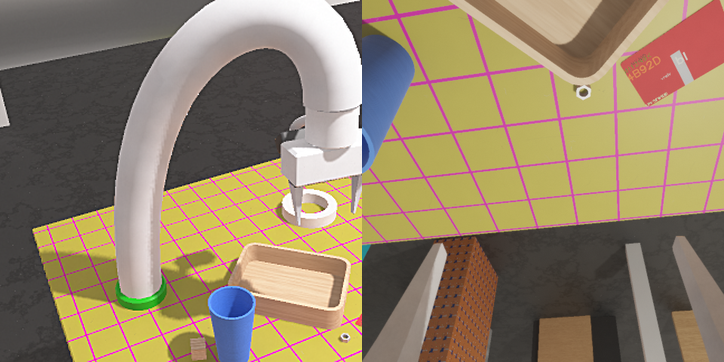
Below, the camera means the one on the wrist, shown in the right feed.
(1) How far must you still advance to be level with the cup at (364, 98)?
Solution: 11.7 cm
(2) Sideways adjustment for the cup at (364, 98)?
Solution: left: 12.0 cm
